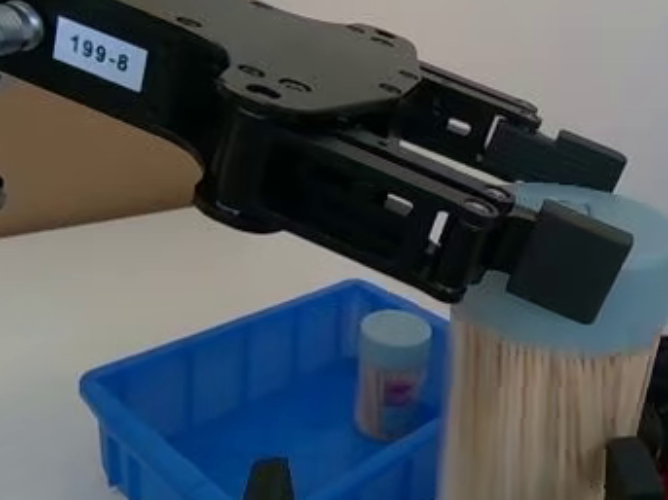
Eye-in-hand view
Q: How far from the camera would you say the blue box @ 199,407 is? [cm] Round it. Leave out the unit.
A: 54
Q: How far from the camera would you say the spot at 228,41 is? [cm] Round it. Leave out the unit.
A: 16
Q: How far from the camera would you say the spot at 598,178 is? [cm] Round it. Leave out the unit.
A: 19
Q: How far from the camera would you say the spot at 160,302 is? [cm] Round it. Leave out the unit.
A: 71
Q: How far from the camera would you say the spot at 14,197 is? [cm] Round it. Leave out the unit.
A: 81
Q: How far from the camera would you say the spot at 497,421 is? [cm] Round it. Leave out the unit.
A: 17
